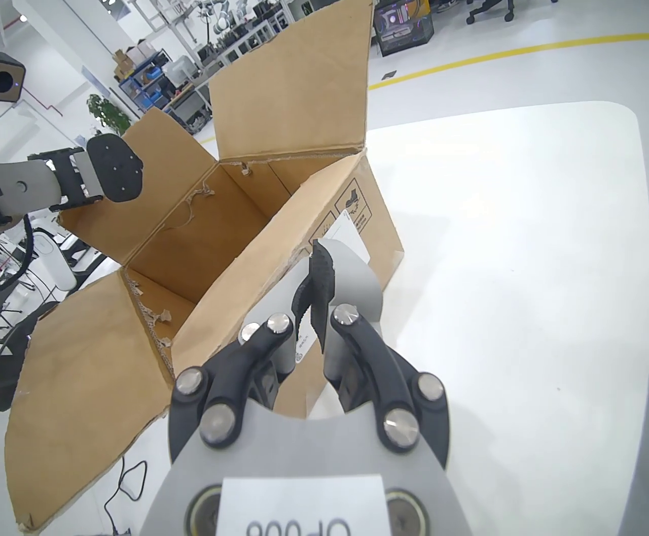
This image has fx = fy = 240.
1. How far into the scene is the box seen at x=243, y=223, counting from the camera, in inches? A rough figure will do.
18 inches
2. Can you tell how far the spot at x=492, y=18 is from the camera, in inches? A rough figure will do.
72 inches
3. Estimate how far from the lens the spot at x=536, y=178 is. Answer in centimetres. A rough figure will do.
28 centimetres
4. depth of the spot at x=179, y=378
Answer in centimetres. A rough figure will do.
7 centimetres
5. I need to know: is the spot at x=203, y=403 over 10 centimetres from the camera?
no
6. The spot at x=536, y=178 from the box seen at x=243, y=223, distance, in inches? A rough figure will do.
18 inches
